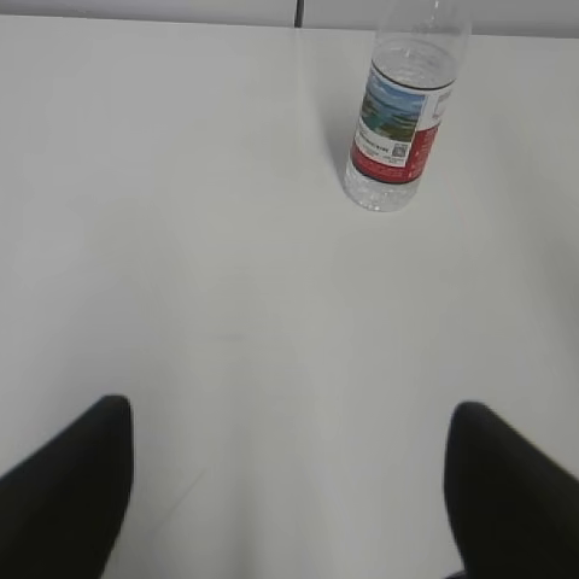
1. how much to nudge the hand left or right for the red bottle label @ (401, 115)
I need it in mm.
right 76
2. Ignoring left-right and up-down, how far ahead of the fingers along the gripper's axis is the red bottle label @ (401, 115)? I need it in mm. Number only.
328
